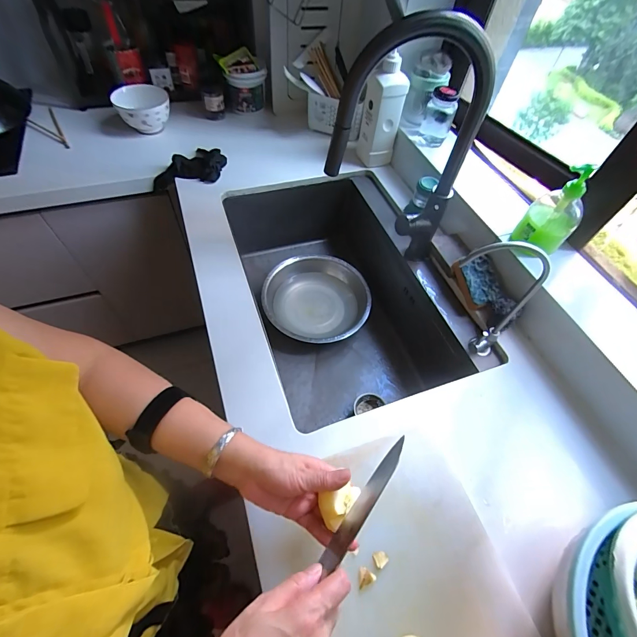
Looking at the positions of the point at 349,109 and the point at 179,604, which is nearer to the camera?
the point at 349,109

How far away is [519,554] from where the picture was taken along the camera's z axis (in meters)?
0.46

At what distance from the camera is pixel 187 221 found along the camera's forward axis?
2.514 feet

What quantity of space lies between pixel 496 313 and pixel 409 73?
0.63 meters

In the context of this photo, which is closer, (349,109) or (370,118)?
(349,109)

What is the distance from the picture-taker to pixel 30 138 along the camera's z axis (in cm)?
91.1

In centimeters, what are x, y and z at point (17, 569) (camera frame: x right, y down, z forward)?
(-16.4, 13.7, 18.2)

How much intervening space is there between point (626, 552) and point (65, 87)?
159.1 centimetres

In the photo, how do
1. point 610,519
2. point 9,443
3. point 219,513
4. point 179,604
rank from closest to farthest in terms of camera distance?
point 9,443
point 610,519
point 179,604
point 219,513

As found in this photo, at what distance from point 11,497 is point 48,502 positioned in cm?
1.9

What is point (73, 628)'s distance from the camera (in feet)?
0.65

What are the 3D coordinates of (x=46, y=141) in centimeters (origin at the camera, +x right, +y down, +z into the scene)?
(-73.9, -48.0, 91.0)

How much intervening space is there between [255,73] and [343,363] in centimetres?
86.0

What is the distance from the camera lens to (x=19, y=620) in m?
0.18

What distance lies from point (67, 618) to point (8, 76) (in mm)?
1461

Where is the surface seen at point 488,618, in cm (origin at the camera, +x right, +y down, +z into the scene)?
(20.0, 35.5, 39.6)

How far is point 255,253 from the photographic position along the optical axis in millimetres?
1026

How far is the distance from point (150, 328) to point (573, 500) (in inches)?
52.16

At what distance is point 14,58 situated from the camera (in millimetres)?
978

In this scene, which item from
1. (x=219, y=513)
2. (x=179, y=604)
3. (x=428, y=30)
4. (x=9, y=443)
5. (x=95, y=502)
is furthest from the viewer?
(x=219, y=513)

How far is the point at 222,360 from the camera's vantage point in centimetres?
59.1

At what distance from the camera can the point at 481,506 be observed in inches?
18.79
